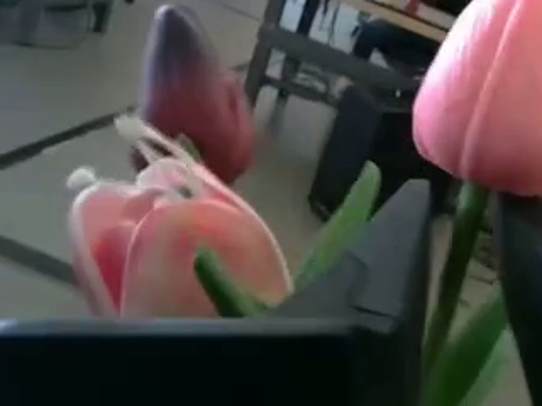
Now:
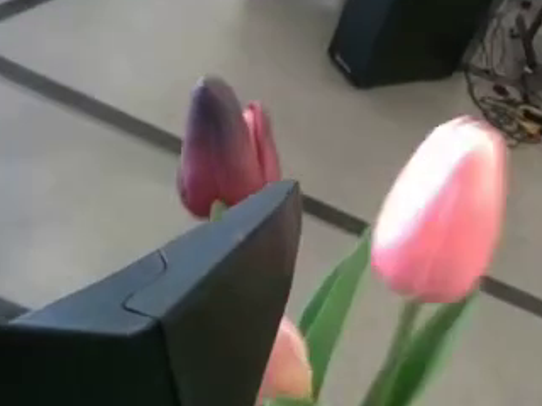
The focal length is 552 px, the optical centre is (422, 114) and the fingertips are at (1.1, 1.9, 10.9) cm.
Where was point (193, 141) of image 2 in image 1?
[156, 70]
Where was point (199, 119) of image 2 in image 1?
[163, 47]
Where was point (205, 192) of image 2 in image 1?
[168, 123]
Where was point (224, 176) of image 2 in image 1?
[190, 109]
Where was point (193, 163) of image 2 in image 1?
[154, 86]
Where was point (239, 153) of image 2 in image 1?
[209, 88]
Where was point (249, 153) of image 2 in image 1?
[222, 98]
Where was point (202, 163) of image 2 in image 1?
[164, 90]
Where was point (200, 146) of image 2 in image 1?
[163, 73]
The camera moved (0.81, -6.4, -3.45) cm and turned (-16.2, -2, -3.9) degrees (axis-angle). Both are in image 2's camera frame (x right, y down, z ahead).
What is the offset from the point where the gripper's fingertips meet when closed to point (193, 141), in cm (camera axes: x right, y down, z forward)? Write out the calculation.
In image 1: (156, 70)
Lens distortion: small
With the camera's turn undone = (156, 70) rotated by (16.2, 2, 3.9) degrees = (171, -112)
Disparity in y = -112 − 141 = -253 px
Pixels from centre = -112 − 114 = -226 px
Depth = (focal length × move down − pixels from centre × move ahead) ÷ disparity = (552 × (-6.4) − (-226) × (-3.45)) ÷ (-253) = (-3532.8 − 779.7) ÷ (-253) = -4312.5 ÷ (-253) = 17.0 cm
Right of the camera = (x − centre x) × depth ÷ focal length = (193 − 422) × 17.0 ÷ 552 = -7.1 cm
Down from the camera = (y − centre y) × depth ÷ focal length = (141 − 114) × 17.0 ÷ 552 = 0.8 cm
Offset = (right, down, depth) − fingertips = (-7.1, 0.8, 17.0) − (1.1, 1.9, 10.9) = (-8.2, -1.1, 6.1) cm
Between the fingers? no
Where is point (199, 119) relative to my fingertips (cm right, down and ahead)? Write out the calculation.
In image 1: (163, 47)
Lens distortion: small
With the camera's turn undone = (163, 47) rotated by (16.2, 2, 3.9) degrees = (177, -138)
Disparity in y = -138 − 119 = -257 px
Pixels from centre = -138 − 114 = -252 px
Depth = (focal length × move down − pixels from centre × move ahead) ÷ disparity = (552 × (-6.4) − (-252) × (-3.45)) ÷ (-257) = (-3532.8 − 869.4) ÷ (-257) = -4402.2 ÷ (-257) = 17.1 cm
Right of the camera = (x − centre x) × depth ÷ focal length = (199 − 422) × 17.1 ÷ 552 = -6.9 cm
Down from the camera = (y − centre y) × depth ÷ focal length = (119 − 114) × 17.1 ÷ 552 = 0.2 cm
Offset = (right, down, depth) − fingertips = (-6.9, 0.2, 17.1) − (1.1, 1.9, 10.9) = (-8.0, -1.7, 6.2) cm
Between the fingers? no
